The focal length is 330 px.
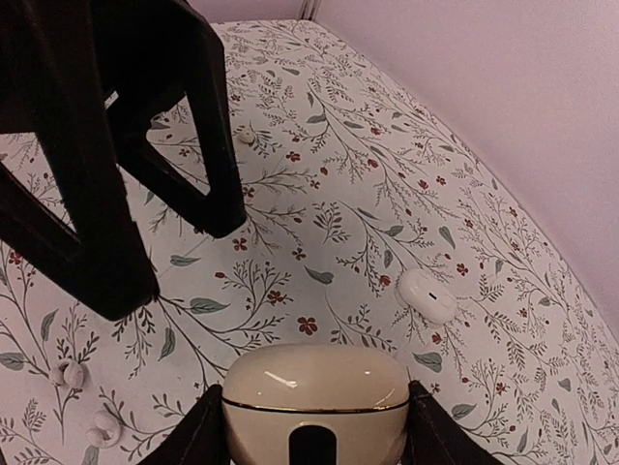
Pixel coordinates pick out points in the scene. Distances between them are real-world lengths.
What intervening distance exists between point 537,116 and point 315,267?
0.440 metres

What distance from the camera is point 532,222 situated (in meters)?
0.461

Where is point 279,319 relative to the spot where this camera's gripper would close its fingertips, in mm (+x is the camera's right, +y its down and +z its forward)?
(-27, 20, 168)

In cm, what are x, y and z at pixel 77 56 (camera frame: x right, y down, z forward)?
(-4.0, -3.0, 4.1)

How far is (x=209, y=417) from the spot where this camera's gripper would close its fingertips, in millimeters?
33

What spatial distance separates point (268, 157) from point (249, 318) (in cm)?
18.7

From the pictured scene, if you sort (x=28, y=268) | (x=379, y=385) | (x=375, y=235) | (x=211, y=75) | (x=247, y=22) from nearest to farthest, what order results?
(x=379, y=385) → (x=211, y=75) → (x=28, y=268) → (x=375, y=235) → (x=247, y=22)

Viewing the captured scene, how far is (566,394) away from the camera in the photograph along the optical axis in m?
0.291

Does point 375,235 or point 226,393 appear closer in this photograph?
point 226,393

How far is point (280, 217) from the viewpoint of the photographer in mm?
320

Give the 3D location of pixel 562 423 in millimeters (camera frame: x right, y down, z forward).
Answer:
(301, 230, 266)

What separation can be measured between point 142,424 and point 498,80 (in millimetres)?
640

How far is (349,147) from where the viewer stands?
1.361 ft

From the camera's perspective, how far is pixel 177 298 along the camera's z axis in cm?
24.6

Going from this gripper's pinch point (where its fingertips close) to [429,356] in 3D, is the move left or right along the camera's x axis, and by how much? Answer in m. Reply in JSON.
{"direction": "right", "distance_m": 0.110}

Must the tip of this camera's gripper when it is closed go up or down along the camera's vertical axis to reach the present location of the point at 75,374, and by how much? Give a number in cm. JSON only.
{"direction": "down", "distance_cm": 5.0}

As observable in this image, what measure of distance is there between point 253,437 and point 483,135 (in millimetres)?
590

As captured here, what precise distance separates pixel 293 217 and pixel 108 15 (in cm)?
26.3

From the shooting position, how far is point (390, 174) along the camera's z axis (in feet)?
1.336

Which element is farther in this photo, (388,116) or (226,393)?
(388,116)

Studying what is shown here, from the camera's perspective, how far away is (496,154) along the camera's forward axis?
1.662 ft

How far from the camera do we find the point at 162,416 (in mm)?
192

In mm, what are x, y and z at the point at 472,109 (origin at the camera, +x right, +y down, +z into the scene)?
(287, -214, 512)

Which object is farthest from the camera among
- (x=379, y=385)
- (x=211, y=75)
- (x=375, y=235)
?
(x=375, y=235)

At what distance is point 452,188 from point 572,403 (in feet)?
1.122

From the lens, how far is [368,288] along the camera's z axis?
0.303 meters

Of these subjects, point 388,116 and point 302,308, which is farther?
point 388,116
